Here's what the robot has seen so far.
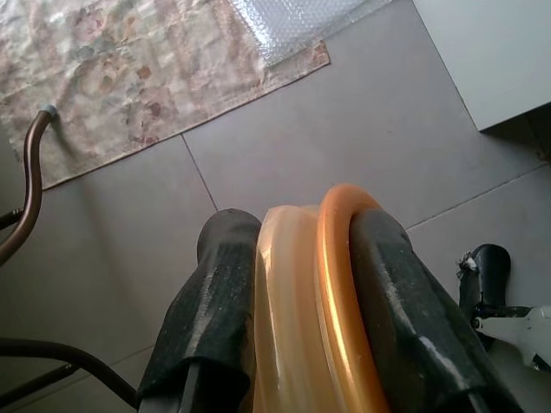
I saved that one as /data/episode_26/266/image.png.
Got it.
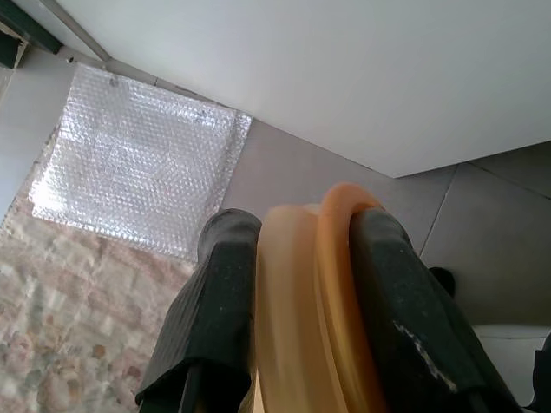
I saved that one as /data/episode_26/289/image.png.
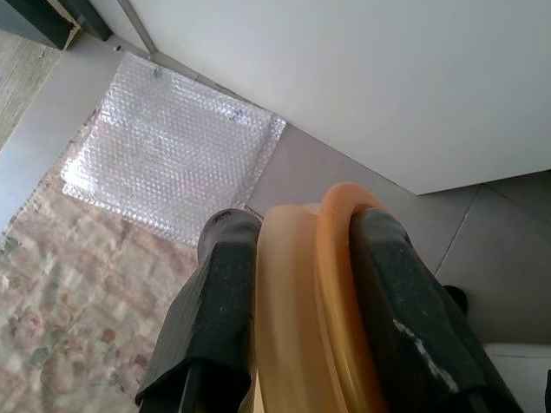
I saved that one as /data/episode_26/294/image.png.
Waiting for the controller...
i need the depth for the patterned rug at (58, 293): 0.63 m
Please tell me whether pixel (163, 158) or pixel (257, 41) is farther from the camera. Pixel (163, 158)
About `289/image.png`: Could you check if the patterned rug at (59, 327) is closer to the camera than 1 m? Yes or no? Yes
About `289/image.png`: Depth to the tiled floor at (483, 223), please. 0.66 m
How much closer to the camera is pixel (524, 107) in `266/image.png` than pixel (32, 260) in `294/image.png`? 0.13 m
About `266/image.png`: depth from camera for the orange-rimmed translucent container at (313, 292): 0.08 m
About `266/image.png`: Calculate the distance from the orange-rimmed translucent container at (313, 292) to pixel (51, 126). 0.76 m
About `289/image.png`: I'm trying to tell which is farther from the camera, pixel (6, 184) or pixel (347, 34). Pixel (6, 184)
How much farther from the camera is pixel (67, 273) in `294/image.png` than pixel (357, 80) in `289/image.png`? 0.30 m
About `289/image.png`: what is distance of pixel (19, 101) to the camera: 0.63 m
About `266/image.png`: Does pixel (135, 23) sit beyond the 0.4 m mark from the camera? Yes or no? Yes
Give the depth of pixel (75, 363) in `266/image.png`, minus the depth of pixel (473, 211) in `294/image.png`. -0.15 m
